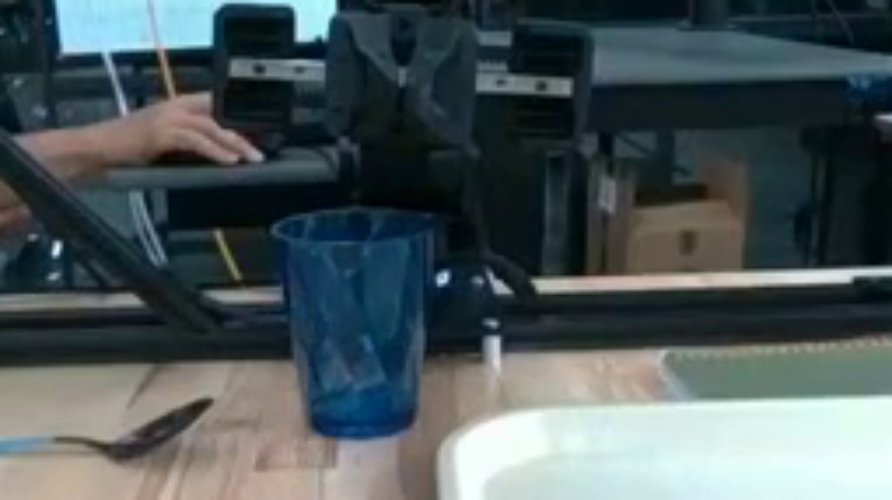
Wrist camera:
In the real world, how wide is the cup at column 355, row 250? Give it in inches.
It's about 2.8 in across.
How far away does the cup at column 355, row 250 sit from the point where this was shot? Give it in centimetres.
58.0 cm or so.
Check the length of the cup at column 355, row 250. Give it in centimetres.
Maybe 13.0 cm.
